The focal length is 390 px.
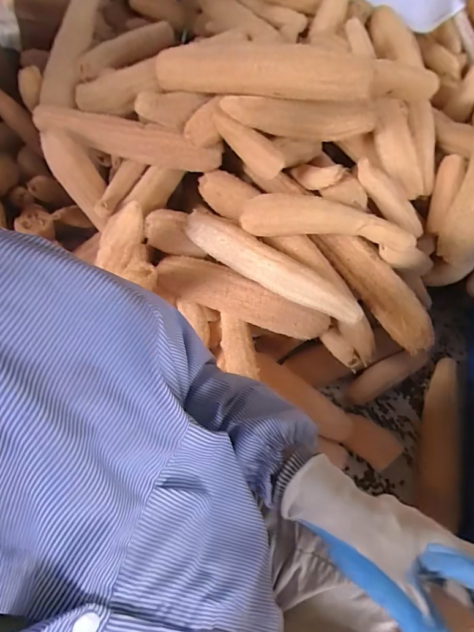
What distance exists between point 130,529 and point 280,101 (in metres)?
0.764

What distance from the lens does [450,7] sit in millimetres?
1275

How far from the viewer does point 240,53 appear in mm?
754

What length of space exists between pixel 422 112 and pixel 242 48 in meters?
0.460

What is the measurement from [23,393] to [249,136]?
71.7 cm

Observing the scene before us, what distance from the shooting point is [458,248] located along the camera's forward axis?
2.885 ft

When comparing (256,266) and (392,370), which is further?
(392,370)

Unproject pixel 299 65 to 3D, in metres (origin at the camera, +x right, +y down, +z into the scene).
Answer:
(0.110, -0.437, 0.688)

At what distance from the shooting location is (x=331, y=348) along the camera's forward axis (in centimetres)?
91.5

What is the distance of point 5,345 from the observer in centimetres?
20.2

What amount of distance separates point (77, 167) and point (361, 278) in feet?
2.127

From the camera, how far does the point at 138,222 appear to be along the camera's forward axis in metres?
0.687

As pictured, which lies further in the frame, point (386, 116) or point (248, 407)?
point (386, 116)

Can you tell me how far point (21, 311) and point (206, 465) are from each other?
0.186 m

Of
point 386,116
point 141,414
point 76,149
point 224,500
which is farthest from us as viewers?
point 386,116

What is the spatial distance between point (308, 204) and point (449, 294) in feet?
2.179

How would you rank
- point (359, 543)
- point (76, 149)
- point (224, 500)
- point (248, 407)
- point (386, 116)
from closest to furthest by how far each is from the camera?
point (359, 543) < point (224, 500) < point (248, 407) < point (76, 149) < point (386, 116)

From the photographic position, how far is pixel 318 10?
3.528 ft

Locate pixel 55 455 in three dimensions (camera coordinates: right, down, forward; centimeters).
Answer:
(-9.5, 7.3, 20.7)

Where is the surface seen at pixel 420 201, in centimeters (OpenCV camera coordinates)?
(46.5, -28.9, 99.8)

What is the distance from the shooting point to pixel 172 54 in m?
0.791

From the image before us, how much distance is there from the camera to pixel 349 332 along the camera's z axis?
0.869m

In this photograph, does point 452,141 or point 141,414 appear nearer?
point 141,414
